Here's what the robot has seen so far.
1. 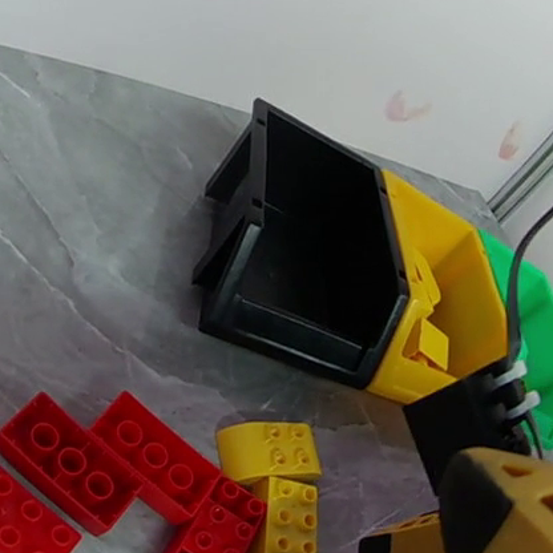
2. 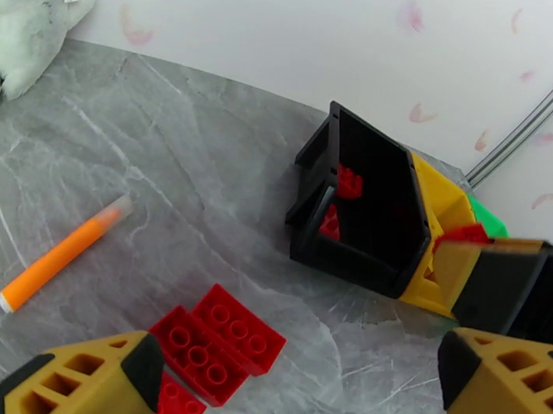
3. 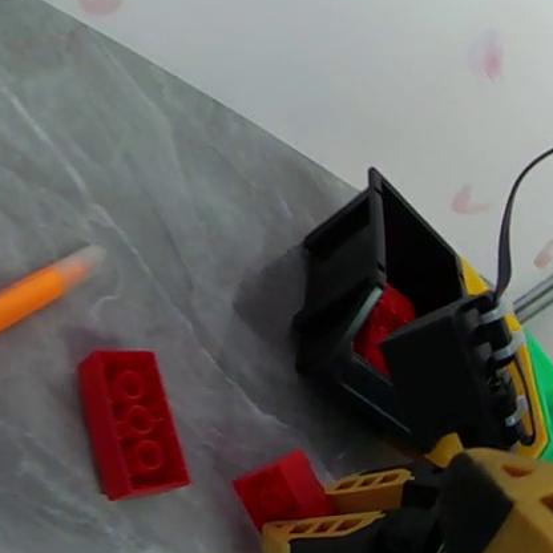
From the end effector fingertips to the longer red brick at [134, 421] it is 14.9cm.
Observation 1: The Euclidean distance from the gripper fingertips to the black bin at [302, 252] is 36.0cm.
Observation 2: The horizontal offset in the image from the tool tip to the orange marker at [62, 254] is 15.9cm left.
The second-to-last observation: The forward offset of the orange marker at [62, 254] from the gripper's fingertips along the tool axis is 7.2cm.
